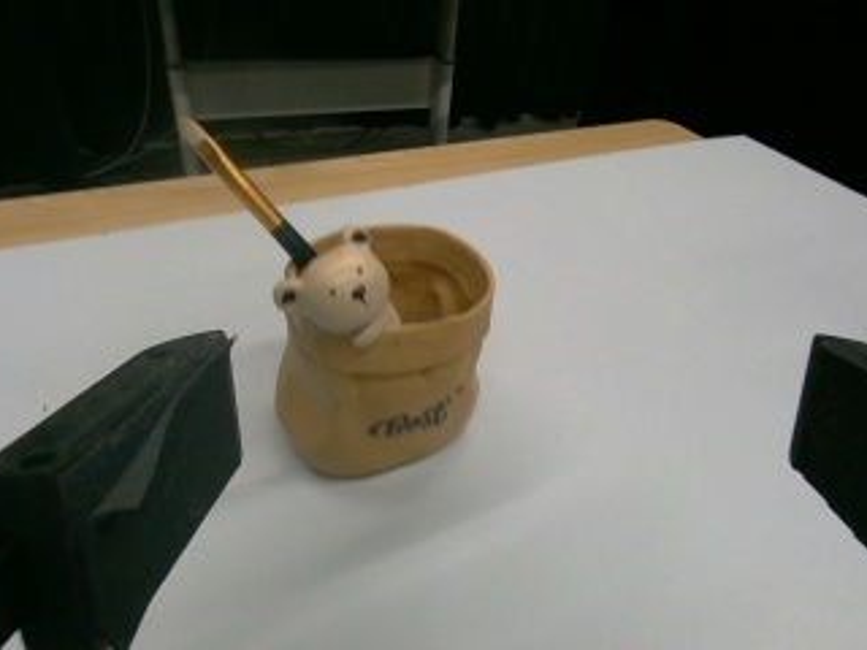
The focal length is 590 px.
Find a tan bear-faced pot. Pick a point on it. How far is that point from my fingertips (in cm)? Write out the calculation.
Where the fingertips would meet: pixel (509, 364), depth ≈ 11.4 cm
Tan bear-faced pot: pixel (375, 399), depth ≈ 20.7 cm
Forward = object depth − fingertip depth = 20.7 − 11.4 = 9.3 cm
Right of the fingertips ≈ -3.9 cm
Down from the fingertips ≈ 1.8 cm
Straight-line distance = √(forward² + right² + down²) = √(9.3² + (-3.9)² + 1.8²) = 10.2 cm
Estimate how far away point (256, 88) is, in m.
1.58
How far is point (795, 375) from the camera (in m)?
0.32
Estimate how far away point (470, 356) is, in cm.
22.2
